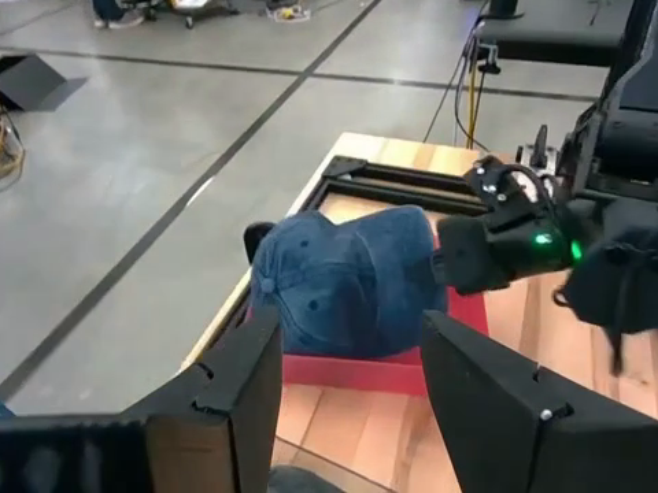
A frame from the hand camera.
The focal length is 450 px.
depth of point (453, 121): 2.502 m
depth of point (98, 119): 2.922 m
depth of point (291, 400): 0.477 m
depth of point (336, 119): 2.635 m
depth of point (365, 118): 2.619 m
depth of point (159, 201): 2.207 m
